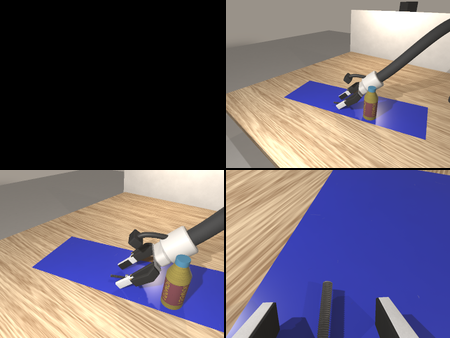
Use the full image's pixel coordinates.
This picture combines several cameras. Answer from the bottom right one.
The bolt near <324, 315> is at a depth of 4.1 inches.
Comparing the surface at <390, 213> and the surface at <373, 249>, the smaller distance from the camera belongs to the surface at <373, 249>.
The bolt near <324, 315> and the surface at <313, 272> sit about 1.7 inches from each other.
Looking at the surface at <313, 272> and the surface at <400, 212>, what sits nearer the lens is the surface at <313, 272>.
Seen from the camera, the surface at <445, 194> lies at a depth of 8.8 inches.
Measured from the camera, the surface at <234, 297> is 4.9 inches away.
